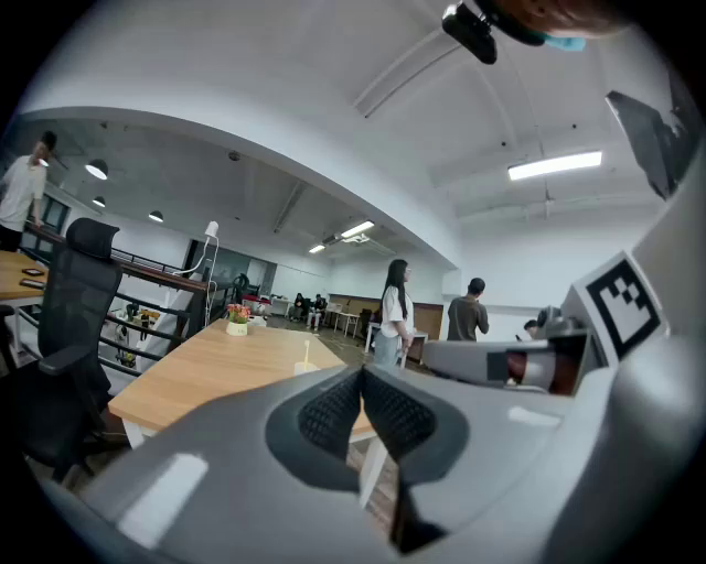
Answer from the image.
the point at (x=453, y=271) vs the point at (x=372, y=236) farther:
the point at (x=372, y=236)
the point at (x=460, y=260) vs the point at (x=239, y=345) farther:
the point at (x=460, y=260)
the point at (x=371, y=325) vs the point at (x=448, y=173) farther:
the point at (x=371, y=325)
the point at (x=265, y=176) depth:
3.0 metres
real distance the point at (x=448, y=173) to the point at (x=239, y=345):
3.3 metres
